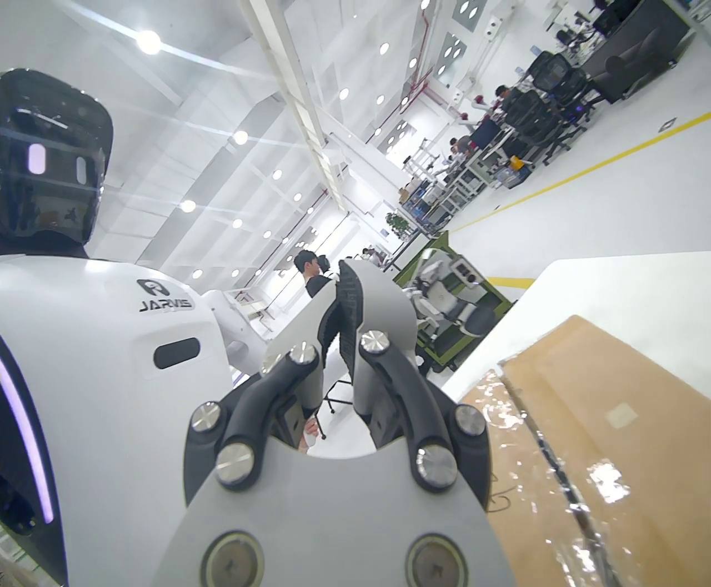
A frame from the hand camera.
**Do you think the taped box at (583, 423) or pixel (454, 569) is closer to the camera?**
pixel (454, 569)

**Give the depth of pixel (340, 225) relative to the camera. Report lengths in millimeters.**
6218

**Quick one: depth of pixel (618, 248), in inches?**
52.3

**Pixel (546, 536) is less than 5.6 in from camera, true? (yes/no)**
no

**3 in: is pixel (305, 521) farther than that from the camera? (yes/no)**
no

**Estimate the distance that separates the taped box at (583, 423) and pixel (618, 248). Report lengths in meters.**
1.734

